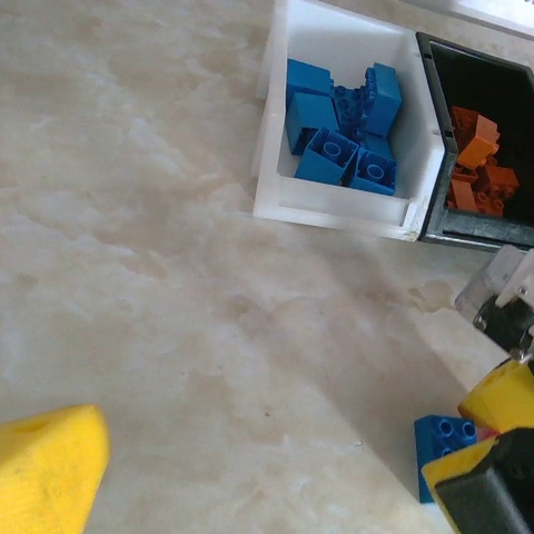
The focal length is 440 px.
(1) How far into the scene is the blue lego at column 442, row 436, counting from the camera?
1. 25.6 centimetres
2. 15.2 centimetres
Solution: 1
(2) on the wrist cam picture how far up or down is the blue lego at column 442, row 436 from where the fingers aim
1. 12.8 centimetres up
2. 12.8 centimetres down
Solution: 2
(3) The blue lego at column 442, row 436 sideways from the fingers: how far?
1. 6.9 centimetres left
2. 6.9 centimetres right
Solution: 2
